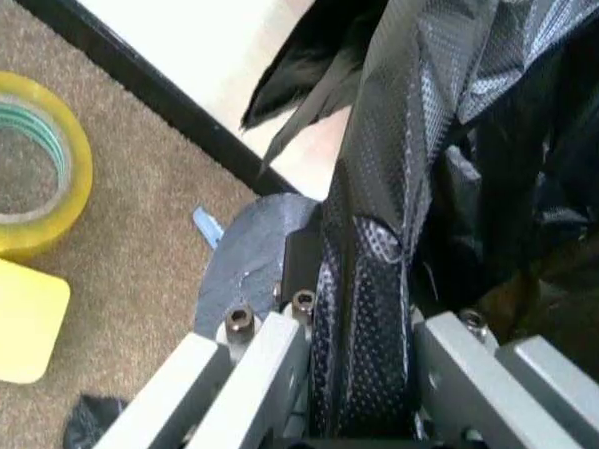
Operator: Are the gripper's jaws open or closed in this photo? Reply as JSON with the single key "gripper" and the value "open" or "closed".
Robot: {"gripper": "open"}
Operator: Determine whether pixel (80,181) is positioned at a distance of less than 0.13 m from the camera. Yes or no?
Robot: No.
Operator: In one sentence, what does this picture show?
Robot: A gripper with pale grey fingers is over crumpled black plastic, with a yellow tape roll and a flat yellow object on a brownish carpet to the left and a white surface with a black edge at the top.
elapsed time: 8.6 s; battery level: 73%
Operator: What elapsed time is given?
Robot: 8.6 s
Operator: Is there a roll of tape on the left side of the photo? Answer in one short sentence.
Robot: Yes, a roll of tape is on the left side.
